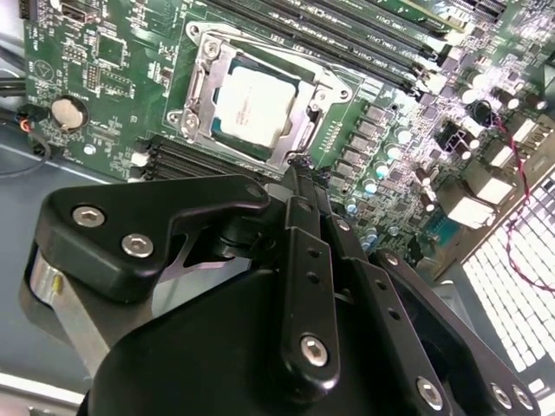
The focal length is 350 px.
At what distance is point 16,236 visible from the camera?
190 mm

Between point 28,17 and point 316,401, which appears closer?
point 316,401

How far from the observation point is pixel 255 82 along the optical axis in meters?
0.200

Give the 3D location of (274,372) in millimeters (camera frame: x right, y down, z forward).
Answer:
(0, 30, 61)

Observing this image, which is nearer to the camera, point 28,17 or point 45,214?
point 45,214

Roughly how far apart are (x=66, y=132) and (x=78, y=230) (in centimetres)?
20.1

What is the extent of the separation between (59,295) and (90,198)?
0.021 m

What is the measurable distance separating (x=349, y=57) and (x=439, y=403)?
0.179m

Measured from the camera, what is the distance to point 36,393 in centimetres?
13.4

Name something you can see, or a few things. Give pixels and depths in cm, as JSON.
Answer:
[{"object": "small flat square cpu", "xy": [251, 106], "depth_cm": 20.7}, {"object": "green motherboard", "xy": [113, 51], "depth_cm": 20.4}, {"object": "thin silver metal cpu cover", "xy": [205, 81], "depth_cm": 20.4}]

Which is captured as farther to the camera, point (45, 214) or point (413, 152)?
point (413, 152)

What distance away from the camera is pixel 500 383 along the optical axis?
80 millimetres

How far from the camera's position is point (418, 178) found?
0.230 metres

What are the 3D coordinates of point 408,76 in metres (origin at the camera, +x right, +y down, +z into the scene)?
(0.076, -0.074, 0.196)

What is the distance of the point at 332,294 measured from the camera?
0.261 ft

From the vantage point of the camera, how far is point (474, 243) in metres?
0.221

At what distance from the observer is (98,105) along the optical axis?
22.3 centimetres

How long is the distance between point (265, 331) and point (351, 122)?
173 mm
